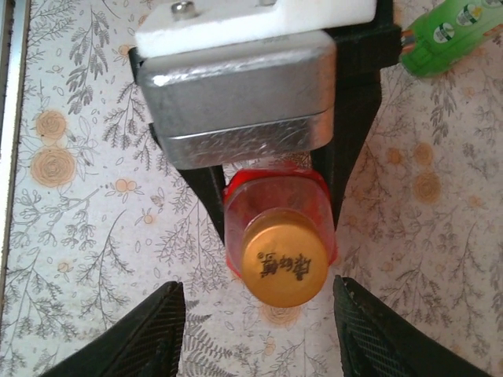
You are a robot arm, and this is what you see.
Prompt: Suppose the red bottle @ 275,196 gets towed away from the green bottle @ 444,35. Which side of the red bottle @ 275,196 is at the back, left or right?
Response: right

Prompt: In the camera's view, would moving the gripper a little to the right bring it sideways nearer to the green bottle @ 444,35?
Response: yes

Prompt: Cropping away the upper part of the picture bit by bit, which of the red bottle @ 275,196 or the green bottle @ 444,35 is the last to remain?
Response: the red bottle

